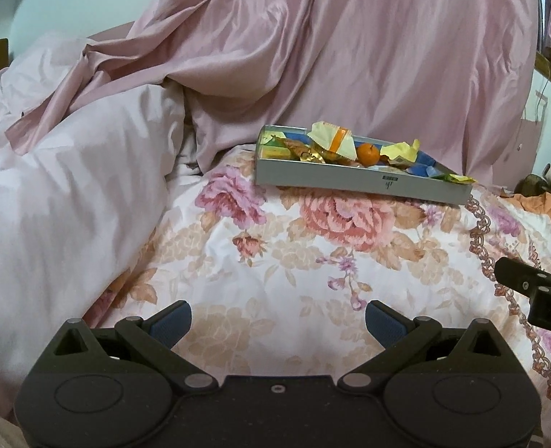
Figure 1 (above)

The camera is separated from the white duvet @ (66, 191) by eighteen centimetres.
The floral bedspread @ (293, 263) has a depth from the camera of thirty-three centimetres.
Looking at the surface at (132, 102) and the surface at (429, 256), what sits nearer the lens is the surface at (132, 102).
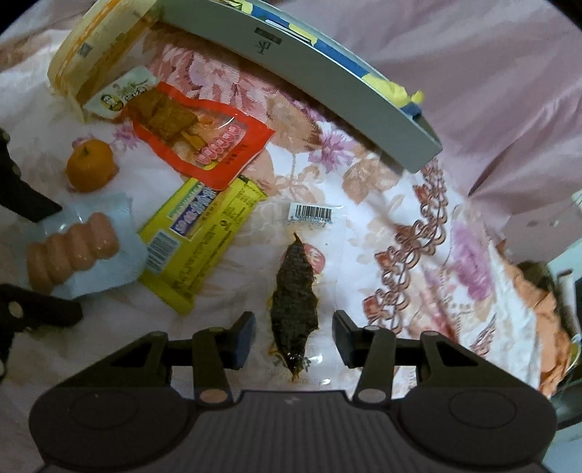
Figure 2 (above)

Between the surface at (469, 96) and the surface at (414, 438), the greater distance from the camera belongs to the surface at (469, 96).
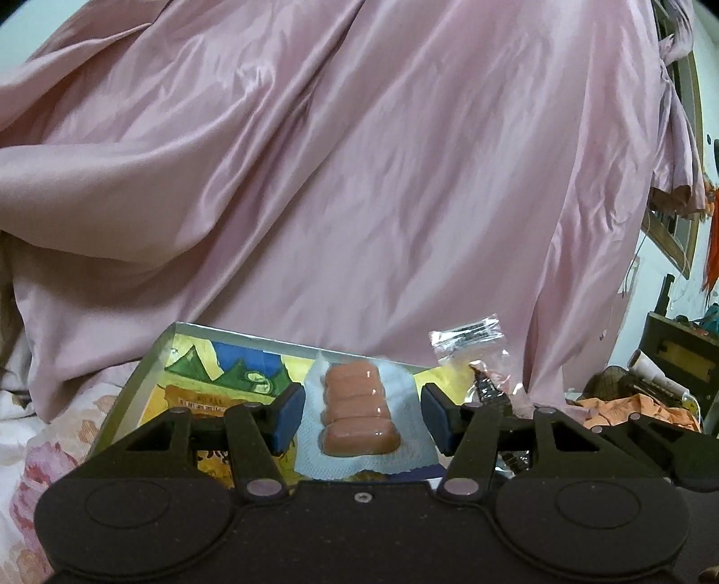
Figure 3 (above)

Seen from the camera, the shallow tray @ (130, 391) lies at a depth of seventeen centimetres.
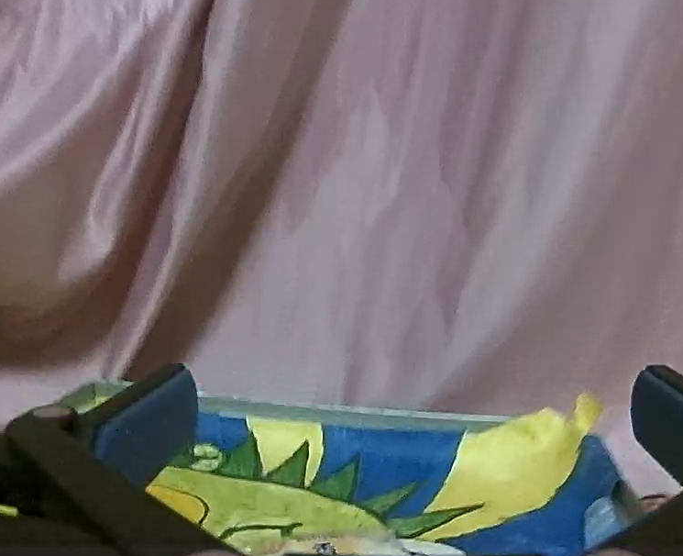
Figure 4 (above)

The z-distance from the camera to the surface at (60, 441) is eight centimetres.
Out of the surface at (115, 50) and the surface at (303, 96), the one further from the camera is the surface at (303, 96).
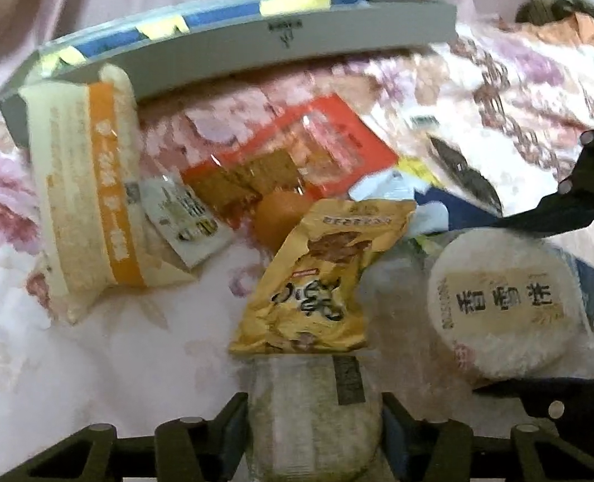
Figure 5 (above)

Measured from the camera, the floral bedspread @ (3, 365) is eighteen centimetres away.
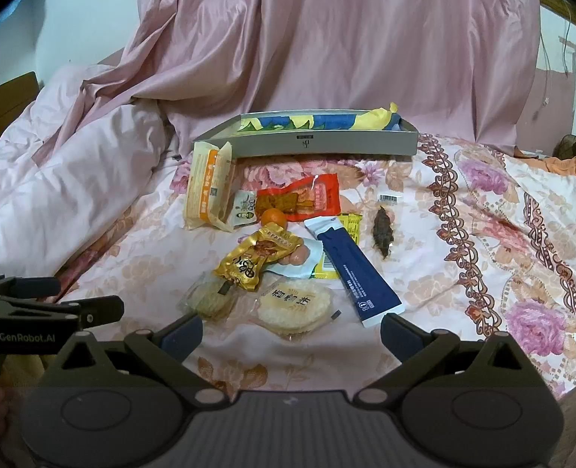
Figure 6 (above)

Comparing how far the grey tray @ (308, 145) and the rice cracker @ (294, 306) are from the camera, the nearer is the rice cracker.
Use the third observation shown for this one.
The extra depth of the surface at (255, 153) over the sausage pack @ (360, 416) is fourteen centimetres.
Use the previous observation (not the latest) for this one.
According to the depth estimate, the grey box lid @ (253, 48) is twenty-four centimetres from the camera.
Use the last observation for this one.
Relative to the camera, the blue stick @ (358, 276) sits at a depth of twenty-eight centimetres.
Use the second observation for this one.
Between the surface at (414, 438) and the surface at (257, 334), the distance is thirteen centimetres.
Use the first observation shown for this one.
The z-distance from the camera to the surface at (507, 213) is thirty-eight centimetres.
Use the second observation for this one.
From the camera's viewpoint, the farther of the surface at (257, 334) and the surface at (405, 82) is the surface at (405, 82).
